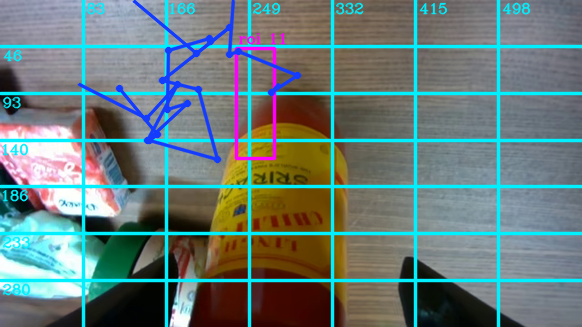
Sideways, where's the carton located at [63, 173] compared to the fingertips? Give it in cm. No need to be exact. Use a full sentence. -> To line the gripper up with the carton located at [63, 173], it needs to move 14 cm to the left.
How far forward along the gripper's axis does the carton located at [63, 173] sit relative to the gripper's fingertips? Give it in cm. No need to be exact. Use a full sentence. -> The fingertips would draw level with the carton located at [63, 173] after a forward move of 9 cm.
